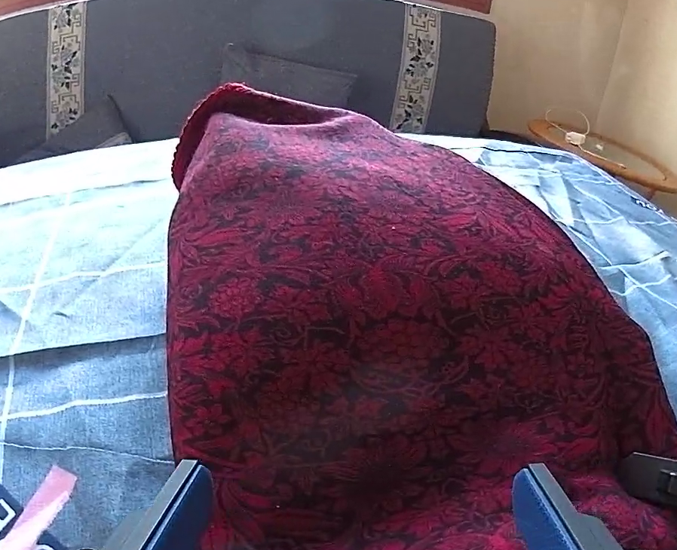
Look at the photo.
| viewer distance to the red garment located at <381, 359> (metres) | 0.158 |
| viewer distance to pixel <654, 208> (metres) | 0.564 |
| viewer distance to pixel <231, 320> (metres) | 0.157 |
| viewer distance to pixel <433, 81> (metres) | 1.296 |
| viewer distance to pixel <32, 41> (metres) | 0.987 |
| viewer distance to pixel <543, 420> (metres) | 0.158 |
